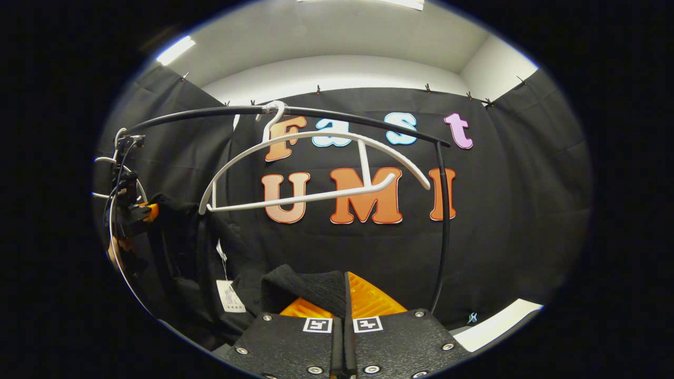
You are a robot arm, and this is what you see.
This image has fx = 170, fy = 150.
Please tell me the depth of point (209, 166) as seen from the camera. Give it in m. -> 0.847
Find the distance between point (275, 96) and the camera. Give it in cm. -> 108.2
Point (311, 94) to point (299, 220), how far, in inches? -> 38.9
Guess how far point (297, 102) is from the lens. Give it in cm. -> 102.1
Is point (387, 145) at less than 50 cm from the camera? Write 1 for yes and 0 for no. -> 0
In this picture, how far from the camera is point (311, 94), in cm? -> 101.3
